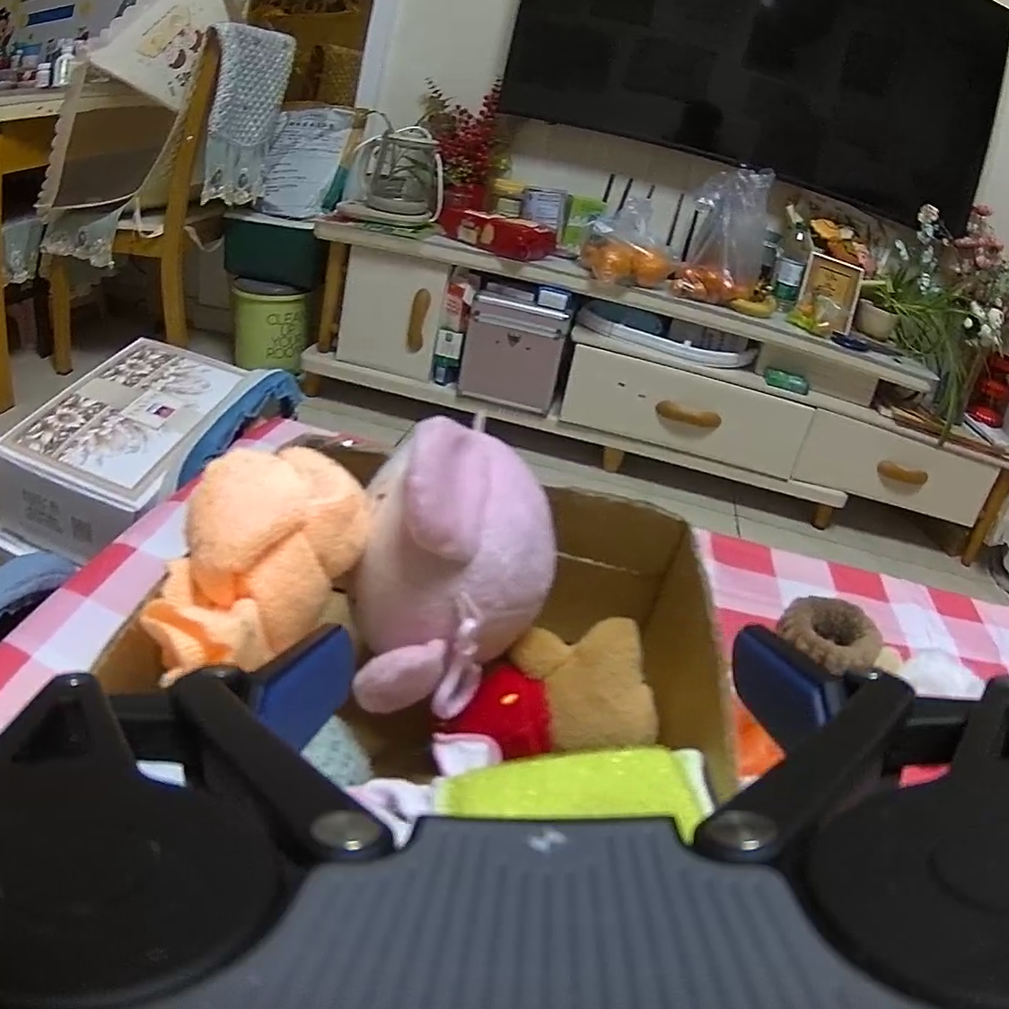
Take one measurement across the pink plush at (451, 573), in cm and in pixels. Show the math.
Actual size ≈ 7.4 cm
Edges: (360, 555), (548, 593)
Size in pixels = √((548 - 360)² + (593 - 555)²) = 192 px
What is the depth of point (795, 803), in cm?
6.1
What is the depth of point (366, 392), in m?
1.578
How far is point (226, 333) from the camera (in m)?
1.692
